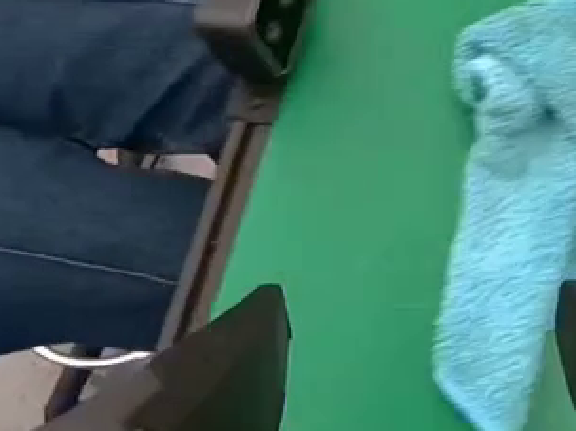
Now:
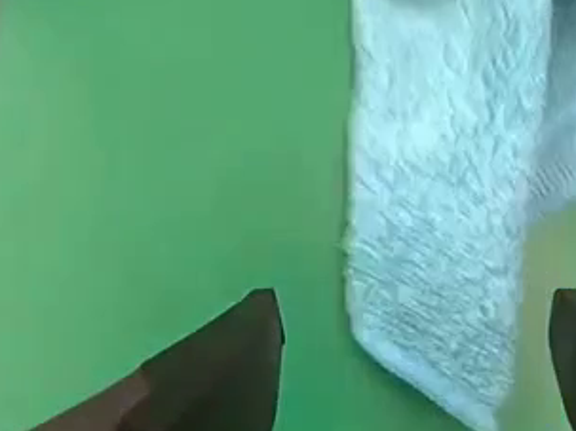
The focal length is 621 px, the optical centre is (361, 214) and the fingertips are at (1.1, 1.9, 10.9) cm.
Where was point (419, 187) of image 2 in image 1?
[485, 293]
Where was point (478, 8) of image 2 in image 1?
[538, 186]
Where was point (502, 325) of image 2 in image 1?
[524, 382]
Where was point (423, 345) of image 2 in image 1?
[472, 390]
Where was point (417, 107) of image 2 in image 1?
[492, 243]
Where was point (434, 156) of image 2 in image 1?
[497, 276]
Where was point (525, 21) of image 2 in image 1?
[565, 198]
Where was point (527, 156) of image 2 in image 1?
[554, 282]
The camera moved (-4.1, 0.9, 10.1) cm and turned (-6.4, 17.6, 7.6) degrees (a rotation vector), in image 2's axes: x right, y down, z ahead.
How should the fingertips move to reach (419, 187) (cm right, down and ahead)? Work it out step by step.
In image 1: (485, 293)
Lens distortion: small
Without the rotation = (485, 293) rotated by (6.4, -17.6, -7.6) degrees = (297, 218)
Parallax in x = 297 − 419 = -122 px
Pixels from centre = 297 − 361 = -64 px
Depth = (focal length × move right − pixels from centre × move ahead) ÷ parallax = (621 × (-4.1) − (-64) × 10.1) ÷ (-122) = (-2546.1 − (-646.4)) ÷ (-122) = -1899.7 ÷ (-122) = 15.6 cm
Right of the camera = (x − centre x) × depth ÷ focal length = (419 − 361) × 15.6 ÷ 621 = 1.5 cm
Down from the camera = (y − centre y) × depth ÷ focal length = (187 − 214) × 15.6 ÷ 621 = -0.7 cm
From the fingertips = (right, down, depth) − fingertips = (1.5, -0.7, 15.6) − (1.1, 1.9, 10.9) = (0.4, -2.6, 4.7) cm
Between the fingers? no
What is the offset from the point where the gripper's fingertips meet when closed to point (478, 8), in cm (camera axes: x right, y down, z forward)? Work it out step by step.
In image 1: (538, 186)
Lens distortion: small
Without the rotation = (538, 186) rotated by (6.4, -17.6, -7.6) degrees = (334, 108)
Parallax in x = 334 − 478 = -144 px
Pixels from centre = 334 − 361 = -27 px
Depth = (focal length × move right − pixels from centre × move ahead) ÷ parallax = (621 × (-4.1) − (-27) × 10.1) ÷ (-144) = (-2546.1 − (-272.7)) ÷ (-144) = -2273.4 ÷ (-144) = 15.8 cm
Right of the camera = (x − centre x) × depth ÷ focal length = (478 − 361) × 15.8 ÷ 621 = 3.0 cm
Down from the camera = (y − centre y) × depth ÷ focal length = (8 − 214) × 15.8 ÷ 621 = -5.2 cm
From the fingertips = (right, down, depth) − fingertips = (3.0, -5.2, 15.8) − (1.1, 1.9, 10.9) = (1.9, -7.1, 4.9) cm
Between the fingers? no
